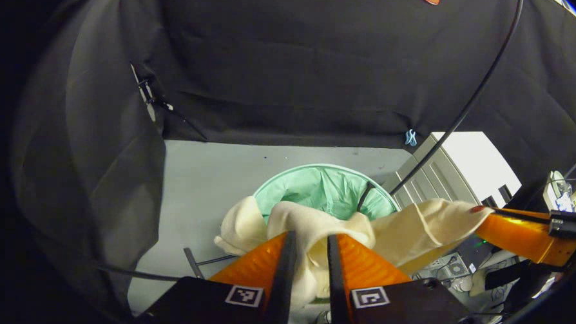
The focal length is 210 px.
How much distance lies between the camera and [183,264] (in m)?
0.618

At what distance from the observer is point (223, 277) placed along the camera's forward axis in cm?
8.9

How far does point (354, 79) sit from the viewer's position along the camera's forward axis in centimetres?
79.5

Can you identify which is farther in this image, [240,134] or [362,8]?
[240,134]

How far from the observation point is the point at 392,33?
1.869ft

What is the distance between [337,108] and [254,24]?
59.6 centimetres

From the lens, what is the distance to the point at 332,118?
101.8 cm

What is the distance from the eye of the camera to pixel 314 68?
2.456 feet

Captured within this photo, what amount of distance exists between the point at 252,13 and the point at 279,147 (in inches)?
29.63

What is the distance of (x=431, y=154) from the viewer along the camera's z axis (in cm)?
57.7

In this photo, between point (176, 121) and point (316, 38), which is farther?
point (176, 121)

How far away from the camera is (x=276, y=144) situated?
1.102m

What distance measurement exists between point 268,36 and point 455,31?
0.808 m

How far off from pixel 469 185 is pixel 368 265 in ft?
2.099

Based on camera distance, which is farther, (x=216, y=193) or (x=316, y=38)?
(x=216, y=193)

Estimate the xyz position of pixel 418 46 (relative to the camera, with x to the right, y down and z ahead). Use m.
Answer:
(0.534, -0.545, 0.600)

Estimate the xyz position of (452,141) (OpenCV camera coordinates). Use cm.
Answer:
(62.7, -7.5, 60.2)

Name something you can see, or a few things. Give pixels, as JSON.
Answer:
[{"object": "round mint-green laundry hamper", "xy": [321, 189]}, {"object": "black cable", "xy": [482, 84]}, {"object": "cream garment", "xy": [417, 228]}]
